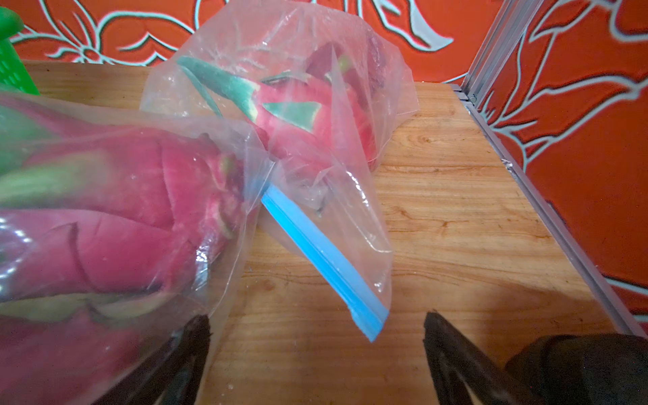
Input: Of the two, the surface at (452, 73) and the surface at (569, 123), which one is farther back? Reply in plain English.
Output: Checking the surface at (452, 73) against the surface at (569, 123), the farther from the camera turns out to be the surface at (452, 73).
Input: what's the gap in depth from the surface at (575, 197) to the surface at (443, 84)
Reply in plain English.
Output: Subtracting the depth of the surface at (575, 197) from that of the surface at (443, 84) gives 13.6 centimeters.
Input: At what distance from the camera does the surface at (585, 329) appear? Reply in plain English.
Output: The surface at (585, 329) is at a depth of 16.6 centimeters.
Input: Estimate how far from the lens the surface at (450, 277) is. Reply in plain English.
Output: The z-distance from the camera to the surface at (450, 277) is 18.4 centimeters.
